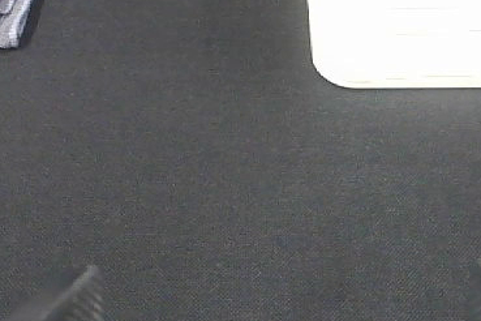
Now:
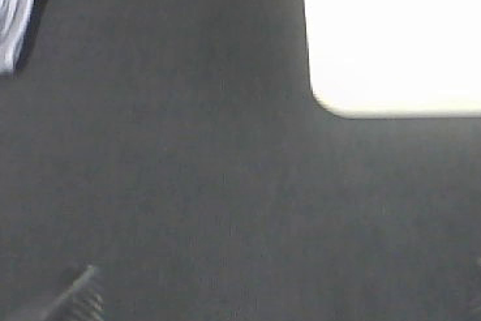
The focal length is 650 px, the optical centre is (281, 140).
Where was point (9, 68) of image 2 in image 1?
[13, 42]
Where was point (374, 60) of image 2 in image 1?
[375, 29]
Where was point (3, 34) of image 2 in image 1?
[7, 10]
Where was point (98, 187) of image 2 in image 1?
[101, 155]
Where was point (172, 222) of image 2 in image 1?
[174, 189]
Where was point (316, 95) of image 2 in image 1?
[317, 67]
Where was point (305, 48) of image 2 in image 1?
[306, 26]
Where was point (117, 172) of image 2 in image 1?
[120, 142]
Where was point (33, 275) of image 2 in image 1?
[36, 239]
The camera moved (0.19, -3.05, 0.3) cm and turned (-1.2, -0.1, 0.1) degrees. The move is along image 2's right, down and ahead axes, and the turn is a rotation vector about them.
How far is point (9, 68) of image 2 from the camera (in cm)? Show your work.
Same point in image 1: (13, 42)
Lens distortion: small
Without the rotation = (13, 42) rotated by (1.2, 0.1, -0.1) degrees = (13, 29)
Disparity in y = 29 - 68 = -39 px
Pixels from centre = 29 - 140 = -111 px
Depth = (focal length × move down - pixels from centre × move ahead) / disparity = (650 × (-3.05) - (-111) × 0.3) / (-39) = (-1982.5 - (-33.3)) / (-39) = -1949.2 / (-39) = 50.0 cm
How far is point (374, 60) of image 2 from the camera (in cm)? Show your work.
Same point in image 1: (375, 29)
Lens distortion: small
Without the rotation = (375, 29) rotated by (1.2, 0.1, -0.1) degrees = (376, 15)
Disparity in y = 15 - 60 = -45 px
Pixels from centre = 15 - 140 = -125 px
Depth = (focal length × move down - pixels from centre × move ahead) / disparity = (650 × (-3.05) - (-125) × 0.3) / (-45) = (-1982.5 - (-37.5)) / (-45) = -1945 / (-45) = 43.2 cm
